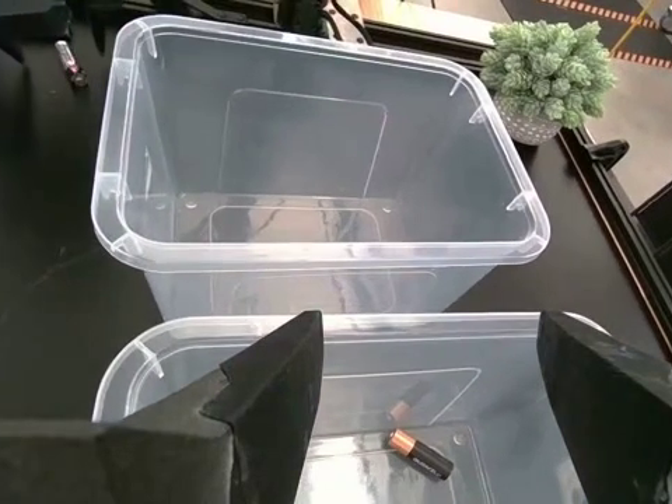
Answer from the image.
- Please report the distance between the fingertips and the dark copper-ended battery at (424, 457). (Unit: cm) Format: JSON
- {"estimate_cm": 24.1}
